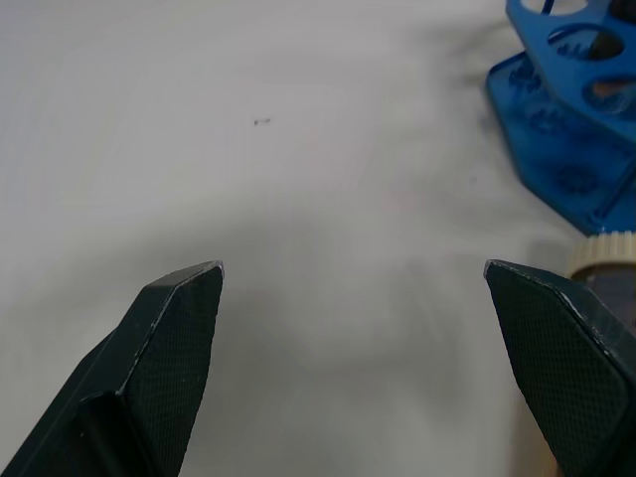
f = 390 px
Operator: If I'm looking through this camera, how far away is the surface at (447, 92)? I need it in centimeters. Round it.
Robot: about 22cm
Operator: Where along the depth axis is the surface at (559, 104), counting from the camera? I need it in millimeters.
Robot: about 145mm
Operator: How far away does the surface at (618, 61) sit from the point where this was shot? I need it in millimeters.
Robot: about 152mm
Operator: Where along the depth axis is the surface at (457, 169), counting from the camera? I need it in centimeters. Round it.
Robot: about 18cm
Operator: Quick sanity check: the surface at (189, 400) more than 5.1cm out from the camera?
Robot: yes
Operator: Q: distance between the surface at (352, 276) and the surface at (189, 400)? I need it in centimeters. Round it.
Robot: about 8cm
